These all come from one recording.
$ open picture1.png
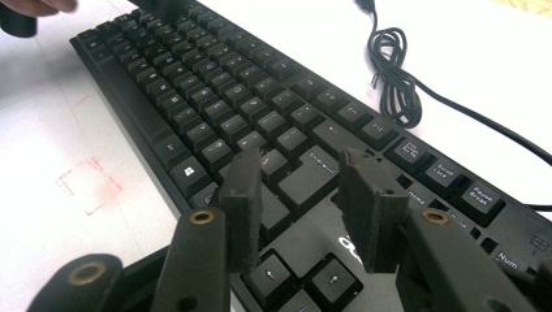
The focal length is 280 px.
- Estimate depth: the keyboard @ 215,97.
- Roughly 19.3 cm from the viewpoint.
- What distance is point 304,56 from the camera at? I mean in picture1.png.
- The depth is 24.9 cm.
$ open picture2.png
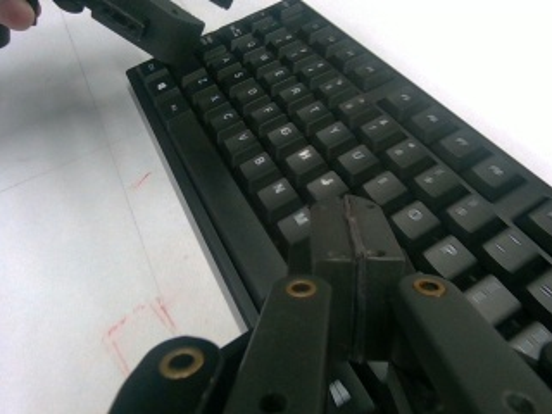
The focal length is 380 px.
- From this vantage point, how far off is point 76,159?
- 22.4 cm or so.
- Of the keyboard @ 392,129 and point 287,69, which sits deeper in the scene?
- That would be point 287,69.
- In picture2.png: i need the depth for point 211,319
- 15.3 cm from the camera.
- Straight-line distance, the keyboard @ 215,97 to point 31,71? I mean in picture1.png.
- Straight line: 21.1 cm.
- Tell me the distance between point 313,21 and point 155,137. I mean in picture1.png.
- Straight line: 20.0 cm.
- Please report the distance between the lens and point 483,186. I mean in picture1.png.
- The camera is 13.5 cm from point 483,186.
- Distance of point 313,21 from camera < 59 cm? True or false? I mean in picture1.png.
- True.
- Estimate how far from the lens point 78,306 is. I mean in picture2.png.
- It's about 16.7 cm away.
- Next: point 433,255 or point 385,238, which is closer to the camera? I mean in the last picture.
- I'd say point 385,238.
